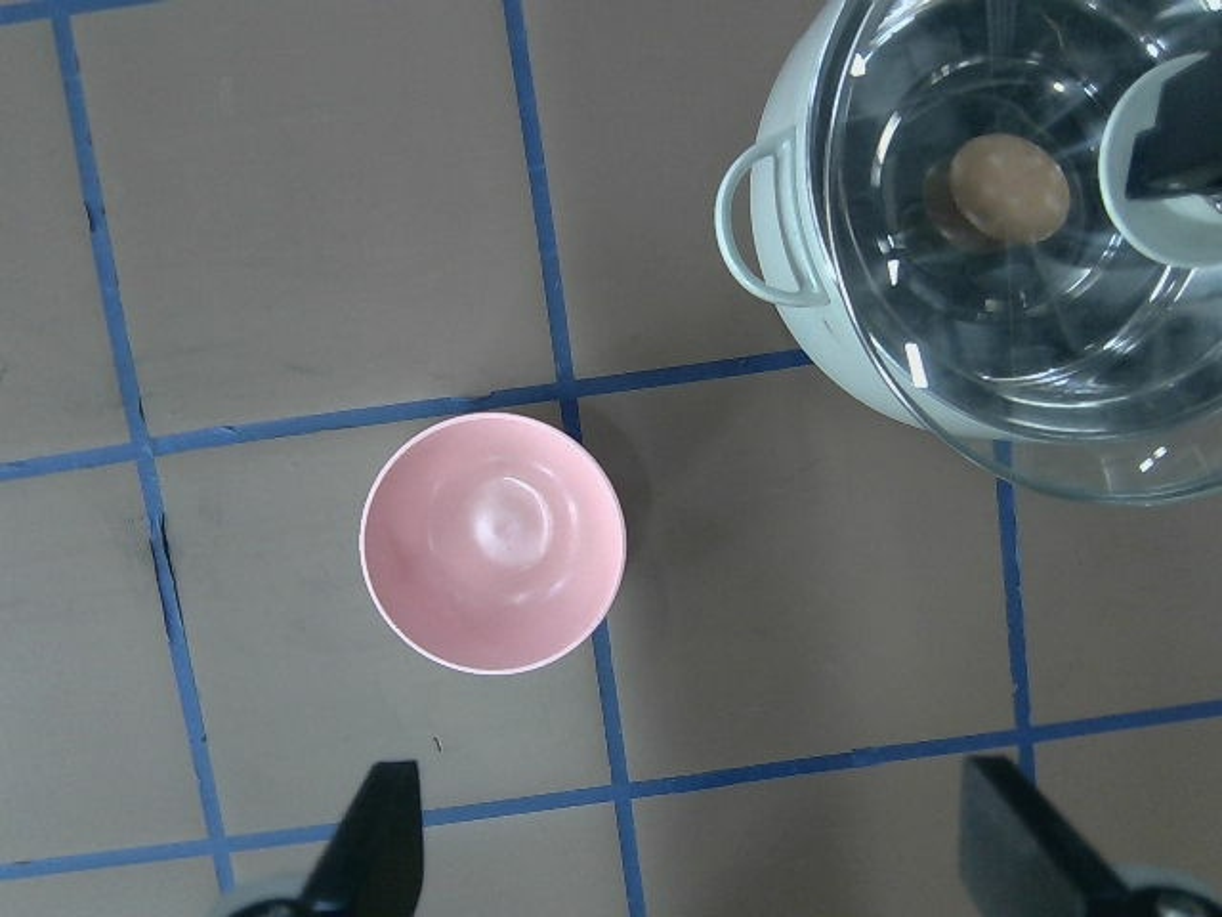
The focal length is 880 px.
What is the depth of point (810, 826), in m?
0.522
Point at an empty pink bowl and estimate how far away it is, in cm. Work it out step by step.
Position in the image: (493, 545)
Edge pixels: (359, 543), (625, 543)
Size in pixels = 625 − 359 = 266 px
Physical size ≈ 13.5 cm
Distance from the camera = focal length × physical size ÷ size in pixels = 880 × 13.5 ÷ 266 = 44.7 cm
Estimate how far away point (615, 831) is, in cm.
52.2
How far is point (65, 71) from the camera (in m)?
0.472
